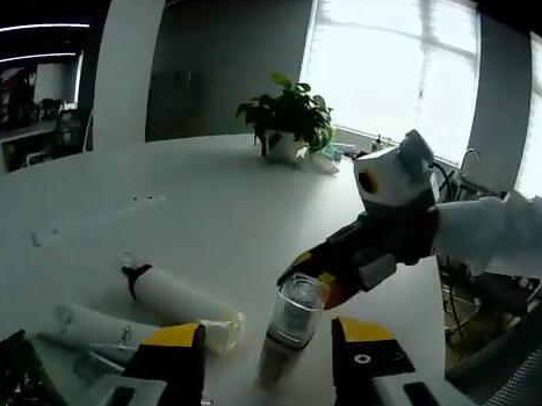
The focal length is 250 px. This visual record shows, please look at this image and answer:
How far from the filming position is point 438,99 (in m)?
1.754

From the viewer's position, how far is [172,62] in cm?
297.4

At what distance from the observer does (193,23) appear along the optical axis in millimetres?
2707

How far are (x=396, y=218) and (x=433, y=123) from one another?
228.7cm

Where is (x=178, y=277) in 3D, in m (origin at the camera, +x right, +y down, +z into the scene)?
(-0.121, 0.096, 0.292)

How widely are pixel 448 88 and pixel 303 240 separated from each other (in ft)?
7.648

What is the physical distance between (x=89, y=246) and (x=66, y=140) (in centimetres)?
191.8

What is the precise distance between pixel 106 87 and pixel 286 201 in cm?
261.3

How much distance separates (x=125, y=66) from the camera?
6.865 feet

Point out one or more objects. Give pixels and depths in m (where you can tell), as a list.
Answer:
- round white counter (69, 204): 0.395 m
- leafy green potted plant (293, 121): 0.890 m
- clear-capped bottle (295, 326)

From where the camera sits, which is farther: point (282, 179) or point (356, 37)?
point (356, 37)

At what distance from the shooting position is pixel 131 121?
8.061 ft

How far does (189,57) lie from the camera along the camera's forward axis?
2.837m

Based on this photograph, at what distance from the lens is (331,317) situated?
271 mm

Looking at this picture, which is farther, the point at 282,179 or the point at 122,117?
the point at 122,117

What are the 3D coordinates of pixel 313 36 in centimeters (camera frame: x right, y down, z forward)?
(45.9, -178.7, 216.1)

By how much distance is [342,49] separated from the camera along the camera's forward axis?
2070 millimetres
